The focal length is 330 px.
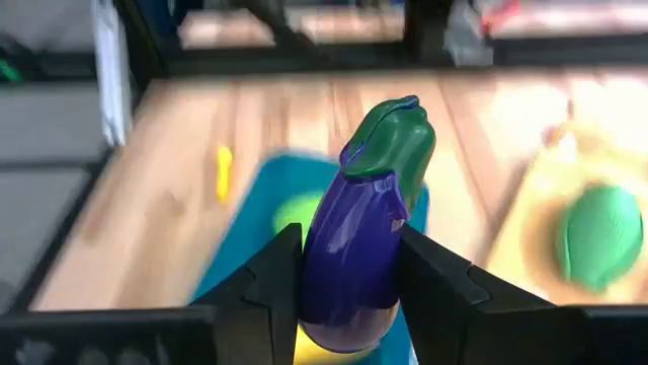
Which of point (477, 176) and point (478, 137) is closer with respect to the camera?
point (477, 176)

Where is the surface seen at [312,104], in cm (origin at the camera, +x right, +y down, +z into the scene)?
(-1.3, -9.2, 40.0)

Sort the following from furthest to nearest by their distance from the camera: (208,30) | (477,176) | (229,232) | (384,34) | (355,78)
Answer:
1. (208,30)
2. (384,34)
3. (355,78)
4. (477,176)
5. (229,232)

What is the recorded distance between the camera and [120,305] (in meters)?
0.25

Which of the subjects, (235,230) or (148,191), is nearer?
(235,230)

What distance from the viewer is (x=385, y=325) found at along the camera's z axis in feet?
0.32

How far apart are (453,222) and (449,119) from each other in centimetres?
14.0

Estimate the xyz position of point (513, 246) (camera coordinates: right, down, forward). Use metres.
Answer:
(0.151, 0.052, 0.260)

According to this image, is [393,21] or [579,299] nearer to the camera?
[579,299]

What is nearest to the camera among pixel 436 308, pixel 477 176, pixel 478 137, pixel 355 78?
pixel 436 308

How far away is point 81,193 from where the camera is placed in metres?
0.33

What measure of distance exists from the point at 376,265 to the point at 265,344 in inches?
1.56

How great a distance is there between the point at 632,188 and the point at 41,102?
26.58 inches

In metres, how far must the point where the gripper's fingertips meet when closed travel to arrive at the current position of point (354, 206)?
0.03

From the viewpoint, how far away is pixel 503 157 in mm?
335

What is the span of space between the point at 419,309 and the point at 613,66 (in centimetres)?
52.5

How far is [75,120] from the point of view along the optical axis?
40.2 cm

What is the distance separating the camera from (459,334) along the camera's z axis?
0.07 meters

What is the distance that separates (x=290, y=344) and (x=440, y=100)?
1.233 feet

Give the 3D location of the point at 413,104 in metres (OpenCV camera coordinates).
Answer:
(0.027, -0.023, 0.099)

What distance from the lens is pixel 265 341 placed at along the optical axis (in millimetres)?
56

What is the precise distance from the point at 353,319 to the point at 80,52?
55.8 centimetres

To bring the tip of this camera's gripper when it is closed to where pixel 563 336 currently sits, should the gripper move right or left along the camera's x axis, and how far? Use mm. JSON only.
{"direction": "right", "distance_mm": 20}

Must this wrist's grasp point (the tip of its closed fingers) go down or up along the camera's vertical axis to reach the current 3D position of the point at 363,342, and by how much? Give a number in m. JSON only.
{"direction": "down", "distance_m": 0.028}

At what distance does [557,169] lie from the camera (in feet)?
1.01

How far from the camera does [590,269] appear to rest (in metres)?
0.23

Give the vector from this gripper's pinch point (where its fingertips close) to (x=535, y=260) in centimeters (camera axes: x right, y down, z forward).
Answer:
(15.4, 4.2, 14.5)
